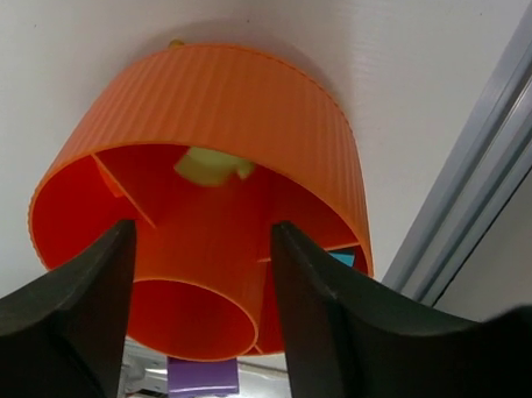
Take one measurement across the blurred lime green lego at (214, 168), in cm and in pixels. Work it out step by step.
Real size ≈ 3.2 cm
Endpoints: (177, 162), (248, 175)
Size in the image = sqrt((248 - 177)^2 + (175 - 162)^2) = 72 px
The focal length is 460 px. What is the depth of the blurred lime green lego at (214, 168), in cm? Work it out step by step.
Distance from the camera = focal length * real size / size in the image = 460 * 3.2 / 72 = 20.4 cm
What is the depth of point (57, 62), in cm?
25.4
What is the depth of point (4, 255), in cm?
39.9
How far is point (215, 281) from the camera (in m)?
0.16
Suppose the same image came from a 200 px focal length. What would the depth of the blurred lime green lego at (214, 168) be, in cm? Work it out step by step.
Distance from the camera = focal length * real size / size in the image = 200 * 3.2 / 72 = 8.9 cm
